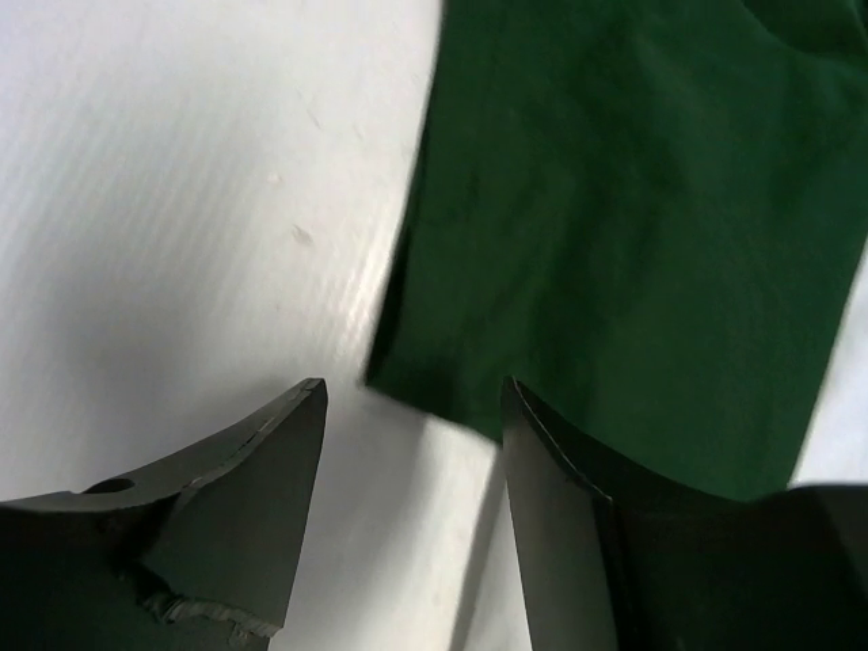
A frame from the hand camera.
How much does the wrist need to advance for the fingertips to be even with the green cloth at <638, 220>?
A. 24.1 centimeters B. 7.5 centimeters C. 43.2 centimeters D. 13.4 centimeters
B
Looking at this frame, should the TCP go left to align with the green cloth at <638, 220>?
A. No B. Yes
A
